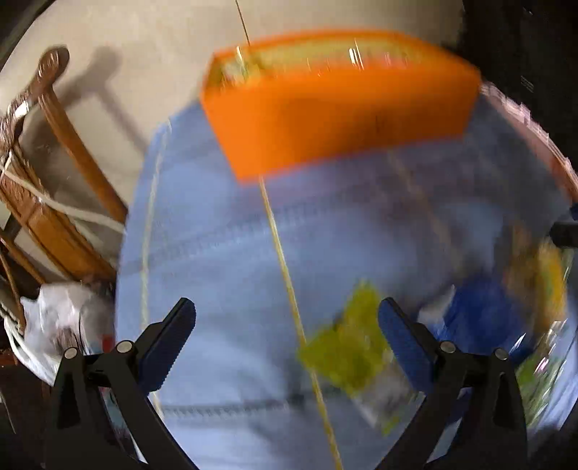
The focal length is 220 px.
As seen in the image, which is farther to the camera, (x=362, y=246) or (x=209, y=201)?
(x=209, y=201)

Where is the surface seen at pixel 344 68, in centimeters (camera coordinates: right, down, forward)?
(5.4, -16.0, 15.8)

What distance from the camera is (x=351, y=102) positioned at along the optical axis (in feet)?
0.630

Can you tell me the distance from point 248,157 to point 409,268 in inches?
8.02

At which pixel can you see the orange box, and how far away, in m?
[343, 108], 0.197 m

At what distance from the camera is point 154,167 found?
32.6 centimetres

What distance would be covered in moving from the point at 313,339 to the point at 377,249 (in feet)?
0.340

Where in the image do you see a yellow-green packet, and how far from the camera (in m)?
(346, 347), 0.162 m

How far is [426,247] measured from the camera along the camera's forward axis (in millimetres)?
194

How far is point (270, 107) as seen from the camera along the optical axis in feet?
0.598

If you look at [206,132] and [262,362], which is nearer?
[262,362]

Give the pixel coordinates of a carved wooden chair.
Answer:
(60, 236)

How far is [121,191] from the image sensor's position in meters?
0.487

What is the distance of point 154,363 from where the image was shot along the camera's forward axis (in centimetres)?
6.3

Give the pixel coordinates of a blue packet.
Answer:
[480,318]

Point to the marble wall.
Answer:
(144,54)

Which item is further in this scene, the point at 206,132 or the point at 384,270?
the point at 206,132

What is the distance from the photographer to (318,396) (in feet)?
0.504

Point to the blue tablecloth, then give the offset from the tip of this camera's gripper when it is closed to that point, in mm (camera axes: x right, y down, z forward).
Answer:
[224, 260], offset (-64, -12, 95)

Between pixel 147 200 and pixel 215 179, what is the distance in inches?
4.83

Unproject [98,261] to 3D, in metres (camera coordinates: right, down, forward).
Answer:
(-0.466, 0.057, 0.401)

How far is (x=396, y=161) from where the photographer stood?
24.7cm

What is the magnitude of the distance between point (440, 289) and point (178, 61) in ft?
1.727
